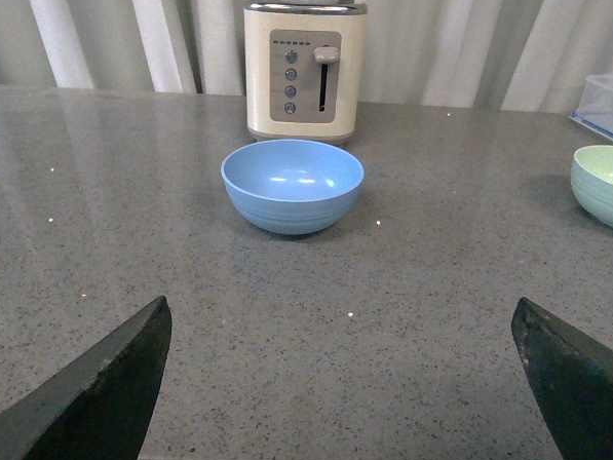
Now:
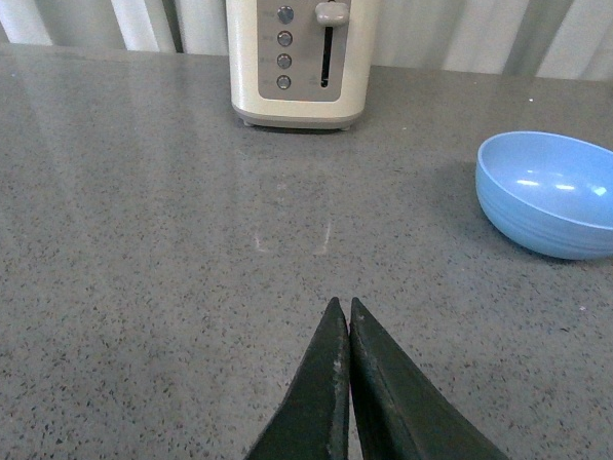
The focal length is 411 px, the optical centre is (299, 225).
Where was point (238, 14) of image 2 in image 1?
[255, 57]
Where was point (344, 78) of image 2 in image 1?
[337, 105]
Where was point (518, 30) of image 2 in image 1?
[481, 72]
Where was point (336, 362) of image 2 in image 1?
on the gripper
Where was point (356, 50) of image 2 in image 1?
[346, 83]
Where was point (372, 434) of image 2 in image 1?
on the gripper
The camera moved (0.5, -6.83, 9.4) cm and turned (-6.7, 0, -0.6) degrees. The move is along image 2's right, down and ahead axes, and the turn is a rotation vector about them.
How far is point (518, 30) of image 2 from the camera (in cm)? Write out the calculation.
Same point in image 1: (481, 72)
Lens distortion: small
With the camera's turn undone = (481, 72) rotated by (6.7, 0, 0.6) degrees = (493, 17)
Parallax in x = 493 - 518 = -25 px
Pixels from centre = 493 - 299 = 194 px
Depth = (focal length * move right - pixels from centre * move ahead) / parallax = (411 * 0.5 - 194 * 9.4) / (-25) = (205.5 - 1823.6) / (-25) = -1618.1 / (-25) = 64.7 cm
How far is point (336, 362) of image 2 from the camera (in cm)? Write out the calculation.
Same point in image 1: it moves with the camera, so can't triangulate
Estimated depth: about 7.6 cm
